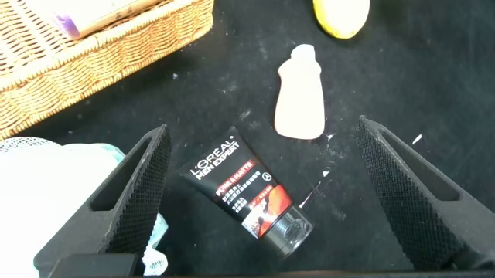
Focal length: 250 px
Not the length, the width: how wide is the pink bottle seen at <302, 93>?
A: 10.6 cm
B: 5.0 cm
B

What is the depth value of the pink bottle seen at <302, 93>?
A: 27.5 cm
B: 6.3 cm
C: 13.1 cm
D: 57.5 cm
A

